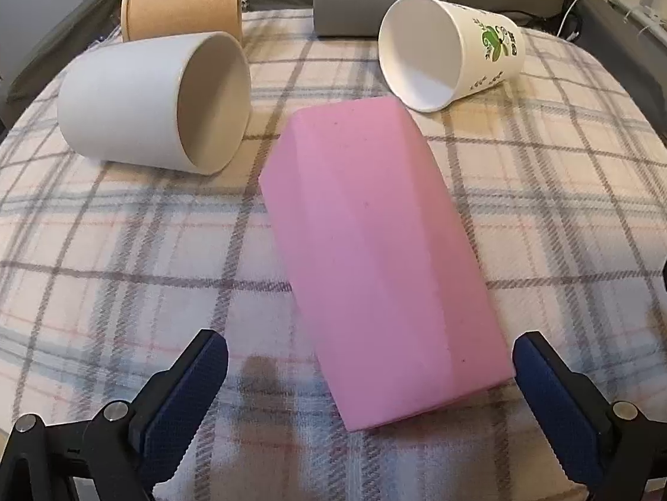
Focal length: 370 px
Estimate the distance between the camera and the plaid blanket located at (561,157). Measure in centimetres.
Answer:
20.2 cm.
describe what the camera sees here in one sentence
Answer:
A pink block lies on a plaid cloth between the two gripper fingers, with paper cups lying on their sides behind it.
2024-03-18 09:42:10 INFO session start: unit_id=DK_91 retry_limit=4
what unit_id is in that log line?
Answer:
The unit_id is DK_91.
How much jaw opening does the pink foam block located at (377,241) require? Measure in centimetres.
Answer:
5.9 cm.
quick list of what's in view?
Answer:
pink block, paper cups, plaid cloth, gripper fingers
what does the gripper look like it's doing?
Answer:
It looks to be lining up to grasp the block, with its fingers open.
